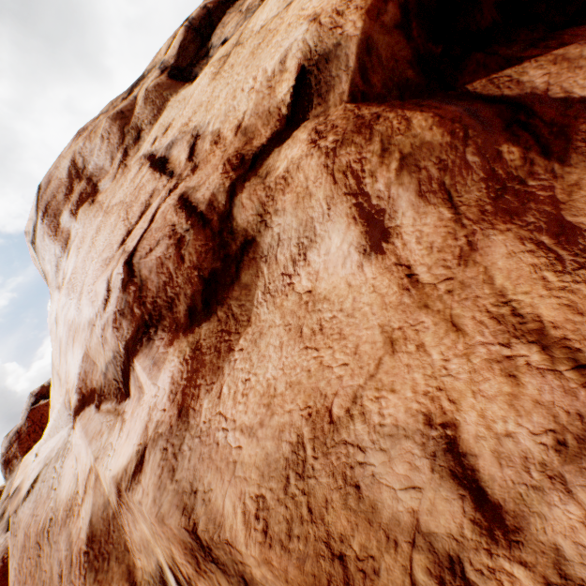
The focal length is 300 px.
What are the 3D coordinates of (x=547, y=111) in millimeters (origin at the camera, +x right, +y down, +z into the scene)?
(1998, -1429, 2338)

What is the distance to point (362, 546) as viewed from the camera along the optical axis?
1.46 meters

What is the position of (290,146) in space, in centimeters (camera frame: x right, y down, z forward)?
(-3, -163, 334)

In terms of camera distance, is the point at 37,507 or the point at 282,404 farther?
the point at 37,507

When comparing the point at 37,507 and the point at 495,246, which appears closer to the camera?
the point at 495,246

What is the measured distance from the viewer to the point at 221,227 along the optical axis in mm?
3443

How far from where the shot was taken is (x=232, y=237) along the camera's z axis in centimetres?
337

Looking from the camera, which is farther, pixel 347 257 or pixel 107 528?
pixel 107 528

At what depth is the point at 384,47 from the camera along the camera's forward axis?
3.01 metres

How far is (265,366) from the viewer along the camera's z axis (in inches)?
101

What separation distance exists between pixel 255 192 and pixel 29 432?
50.0ft

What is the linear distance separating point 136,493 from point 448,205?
348cm

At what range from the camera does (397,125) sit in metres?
2.58

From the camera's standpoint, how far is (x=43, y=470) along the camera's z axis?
463cm

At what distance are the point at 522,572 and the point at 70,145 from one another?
41.4 feet

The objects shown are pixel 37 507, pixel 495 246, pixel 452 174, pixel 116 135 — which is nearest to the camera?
pixel 495 246

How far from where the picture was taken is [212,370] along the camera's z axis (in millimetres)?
2916

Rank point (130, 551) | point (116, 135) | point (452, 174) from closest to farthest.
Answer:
point (452, 174) < point (130, 551) < point (116, 135)

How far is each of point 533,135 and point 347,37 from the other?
2.09 metres

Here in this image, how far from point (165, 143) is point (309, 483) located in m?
6.14

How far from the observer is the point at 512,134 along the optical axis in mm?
2257

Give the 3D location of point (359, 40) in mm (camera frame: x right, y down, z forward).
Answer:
(677, -2555, 3029)

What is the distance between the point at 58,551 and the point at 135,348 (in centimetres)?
261
